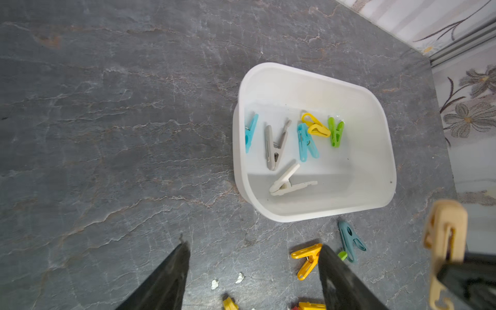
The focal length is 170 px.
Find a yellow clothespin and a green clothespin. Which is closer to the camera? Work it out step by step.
Yellow clothespin: pixel (317, 129), depth ≈ 26.6 cm
Green clothespin: pixel (336, 131), depth ≈ 29.8 cm
Depths: 26.6 < 29.8
Closer: yellow clothespin
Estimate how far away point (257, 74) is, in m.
0.192
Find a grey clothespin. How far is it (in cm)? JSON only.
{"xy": [274, 150], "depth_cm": 23.5}
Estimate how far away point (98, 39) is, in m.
0.188
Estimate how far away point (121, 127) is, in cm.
18.3
